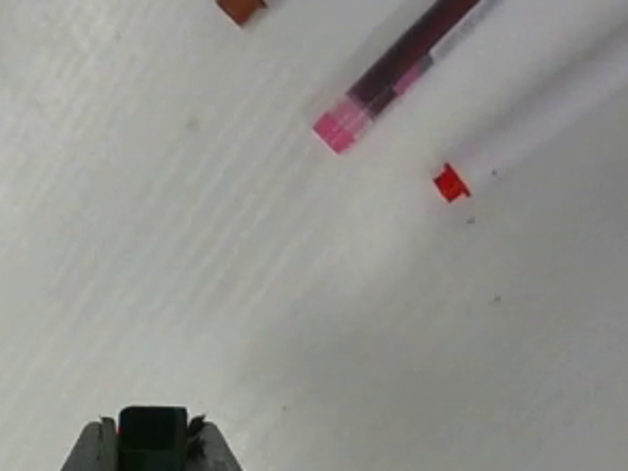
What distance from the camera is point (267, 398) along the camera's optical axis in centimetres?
21.6

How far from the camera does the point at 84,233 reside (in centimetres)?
20.7

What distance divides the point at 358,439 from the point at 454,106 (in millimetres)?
85

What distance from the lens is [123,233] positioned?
20.8 centimetres

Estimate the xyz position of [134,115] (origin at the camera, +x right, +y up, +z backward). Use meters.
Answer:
(-0.043, 0.029, -0.203)

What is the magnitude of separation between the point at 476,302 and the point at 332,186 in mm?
45

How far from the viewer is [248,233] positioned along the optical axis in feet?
0.69

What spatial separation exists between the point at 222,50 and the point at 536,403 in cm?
11.6

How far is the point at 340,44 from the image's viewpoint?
20.3 centimetres

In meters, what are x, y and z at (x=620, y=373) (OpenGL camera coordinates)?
(0.074, -0.034, -0.218)

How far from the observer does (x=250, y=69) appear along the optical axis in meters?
0.20

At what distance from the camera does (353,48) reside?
0.666ft

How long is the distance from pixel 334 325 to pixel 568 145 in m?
0.07

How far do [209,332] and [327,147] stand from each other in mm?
54

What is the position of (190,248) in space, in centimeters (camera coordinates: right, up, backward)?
(-3.1, -0.3, -20.9)

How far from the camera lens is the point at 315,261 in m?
0.21

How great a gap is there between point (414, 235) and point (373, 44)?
0.149 ft

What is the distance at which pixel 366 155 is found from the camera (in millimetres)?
207
